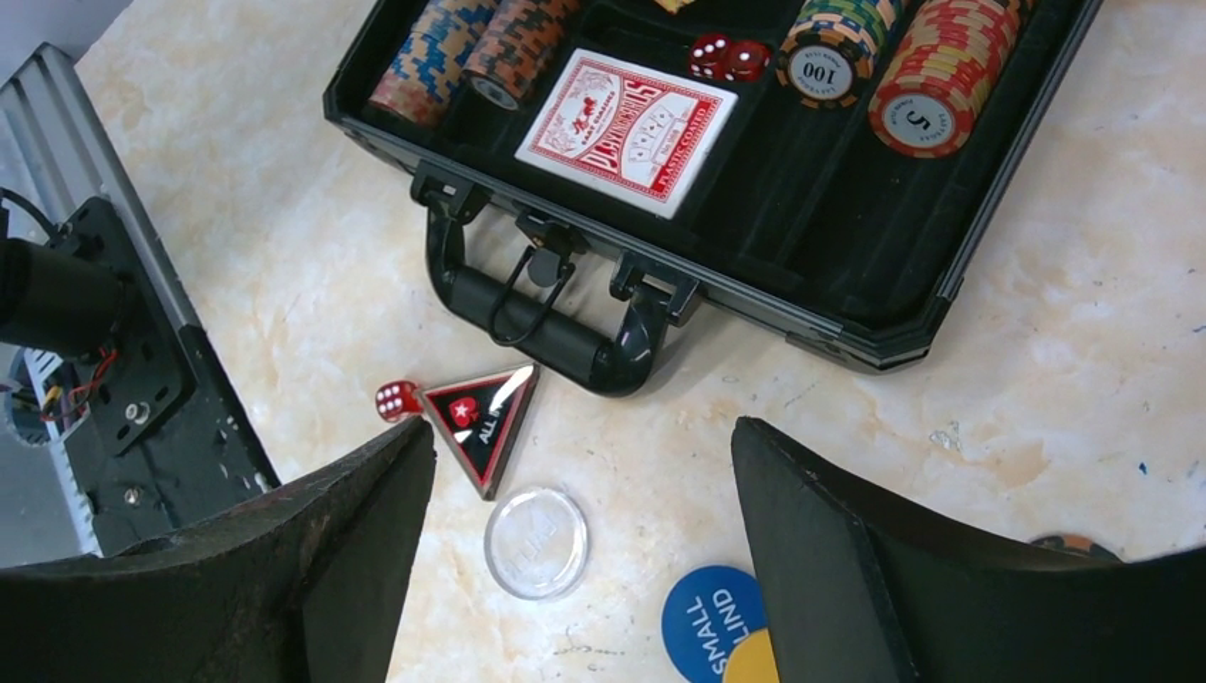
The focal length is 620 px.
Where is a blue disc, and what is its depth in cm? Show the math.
Position in the image: (714, 612)
Opposite edges: (672, 589), (739, 644)
Size in the image = √((739 − 672)² + (644 − 589)²) = 87 px
Physical size ≈ 3.3 cm
Distance = focal length × physical size / size in the image = 620 × 3.3 / 87 = 23.5 cm
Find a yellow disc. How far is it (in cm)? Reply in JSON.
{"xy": [747, 655], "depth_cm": 23.6}
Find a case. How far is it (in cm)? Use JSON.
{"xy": [822, 234], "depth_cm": 25.7}
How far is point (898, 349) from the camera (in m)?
0.205
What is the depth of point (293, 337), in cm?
36.2
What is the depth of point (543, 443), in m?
0.294
